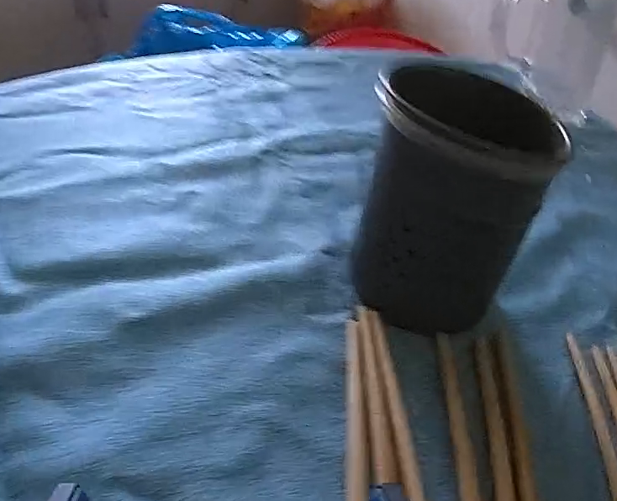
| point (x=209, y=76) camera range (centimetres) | 44.5 |
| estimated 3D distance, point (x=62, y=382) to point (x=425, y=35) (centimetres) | 110.6 |
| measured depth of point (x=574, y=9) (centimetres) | 42.1 |
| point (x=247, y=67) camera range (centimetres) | 46.8 |
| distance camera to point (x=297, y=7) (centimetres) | 134.9 |
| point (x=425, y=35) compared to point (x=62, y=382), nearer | point (x=62, y=382) |
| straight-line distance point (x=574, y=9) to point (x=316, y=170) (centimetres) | 33.5 |
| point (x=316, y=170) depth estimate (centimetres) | 33.4 |
